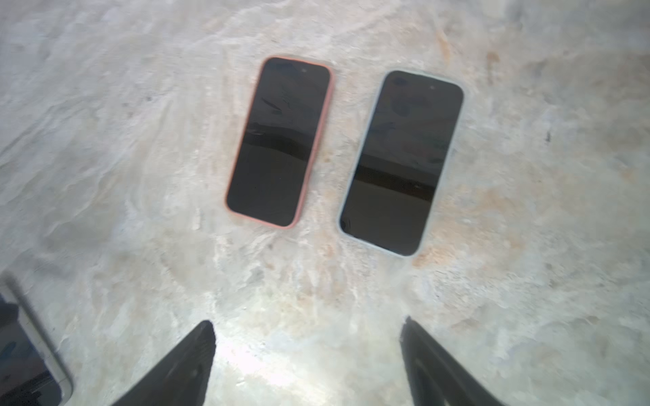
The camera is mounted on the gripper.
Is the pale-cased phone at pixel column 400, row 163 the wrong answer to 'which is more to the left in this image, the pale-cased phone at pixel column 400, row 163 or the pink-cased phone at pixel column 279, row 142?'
Yes.

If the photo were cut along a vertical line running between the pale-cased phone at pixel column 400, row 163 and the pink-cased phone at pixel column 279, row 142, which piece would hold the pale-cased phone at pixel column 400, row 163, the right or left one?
Right.

